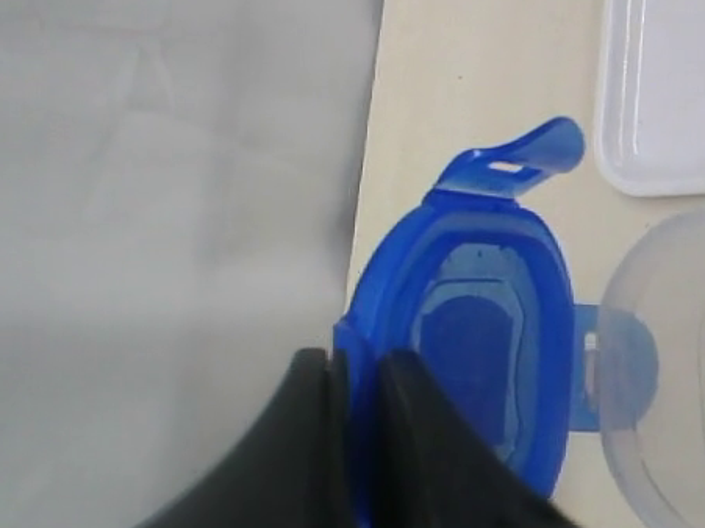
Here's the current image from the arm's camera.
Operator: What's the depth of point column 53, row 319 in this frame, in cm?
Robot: approximately 44.7 cm
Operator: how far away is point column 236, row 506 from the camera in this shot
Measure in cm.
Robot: approximately 7.4 cm
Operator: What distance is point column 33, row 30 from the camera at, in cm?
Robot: approximately 43.5 cm
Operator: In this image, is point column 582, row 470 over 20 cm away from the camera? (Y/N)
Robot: Y
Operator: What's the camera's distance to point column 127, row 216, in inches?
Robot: approximately 18.5 in
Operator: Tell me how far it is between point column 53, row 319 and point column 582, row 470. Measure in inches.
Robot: approximately 11.8 in
